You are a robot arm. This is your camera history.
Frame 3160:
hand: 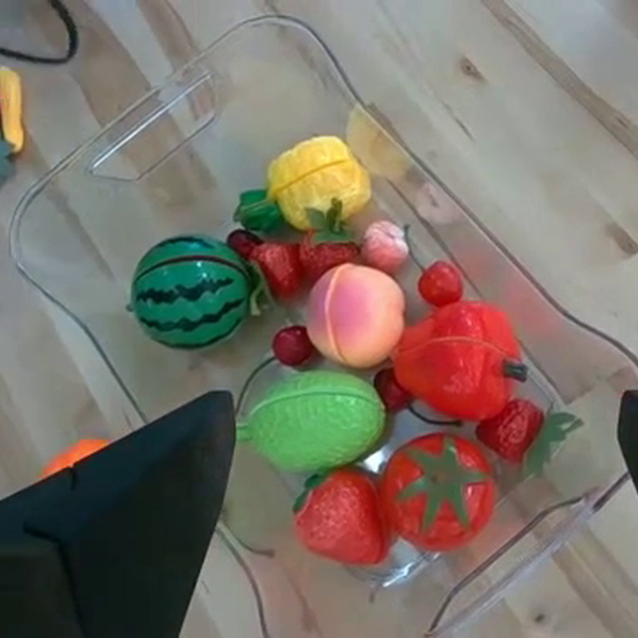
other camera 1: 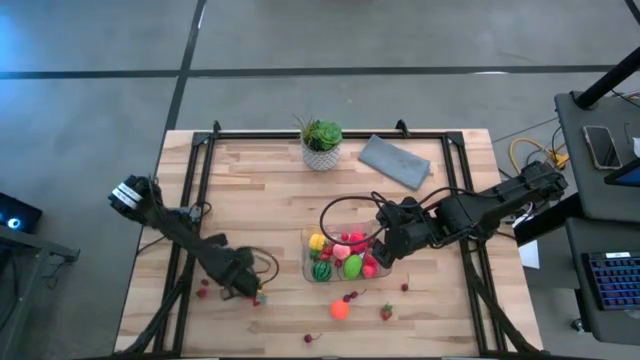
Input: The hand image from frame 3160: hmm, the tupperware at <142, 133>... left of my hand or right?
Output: left
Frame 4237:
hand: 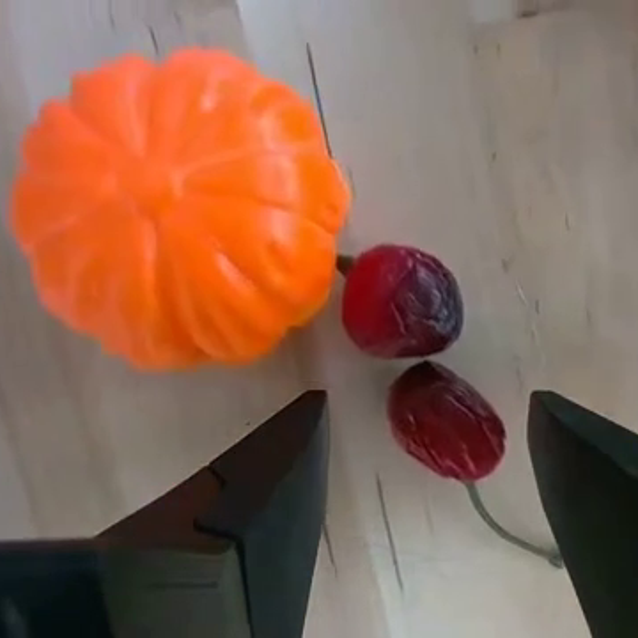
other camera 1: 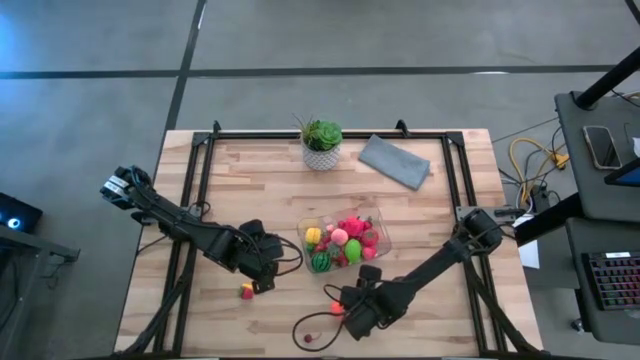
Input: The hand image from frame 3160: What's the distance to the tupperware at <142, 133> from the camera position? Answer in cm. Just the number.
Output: 38.4
